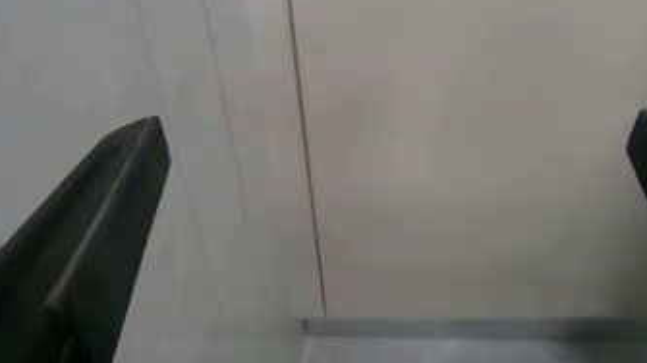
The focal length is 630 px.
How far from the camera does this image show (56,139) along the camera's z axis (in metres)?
0.21

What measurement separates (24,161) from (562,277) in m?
0.60

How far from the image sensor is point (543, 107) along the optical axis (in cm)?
53.1

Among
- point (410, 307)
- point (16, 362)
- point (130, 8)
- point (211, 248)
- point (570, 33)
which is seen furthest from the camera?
point (410, 307)

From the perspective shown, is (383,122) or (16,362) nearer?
(16,362)

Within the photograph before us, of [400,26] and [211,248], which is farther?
[400,26]

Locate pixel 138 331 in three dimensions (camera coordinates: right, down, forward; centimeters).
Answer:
(-8.1, 6.5, 28.2)

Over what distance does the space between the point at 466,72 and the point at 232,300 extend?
259mm

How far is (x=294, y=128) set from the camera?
550mm

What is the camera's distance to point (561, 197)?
1.957 ft

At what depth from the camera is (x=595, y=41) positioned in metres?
0.49

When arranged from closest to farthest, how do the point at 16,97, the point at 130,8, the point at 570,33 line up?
the point at 16,97 → the point at 130,8 → the point at 570,33

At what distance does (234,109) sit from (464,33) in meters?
0.19

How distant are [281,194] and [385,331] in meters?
0.32

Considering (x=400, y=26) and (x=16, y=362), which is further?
(x=400, y=26)

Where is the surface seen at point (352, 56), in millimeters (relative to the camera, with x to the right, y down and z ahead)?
(24, -101, 506)

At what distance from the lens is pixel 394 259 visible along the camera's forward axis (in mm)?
659

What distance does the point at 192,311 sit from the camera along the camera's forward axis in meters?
0.35

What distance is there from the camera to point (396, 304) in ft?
2.31

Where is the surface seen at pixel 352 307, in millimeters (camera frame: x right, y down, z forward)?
(34, 141, 711)

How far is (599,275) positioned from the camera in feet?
2.18

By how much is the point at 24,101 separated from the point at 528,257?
0.56 metres

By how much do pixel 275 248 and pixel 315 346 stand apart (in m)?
0.28
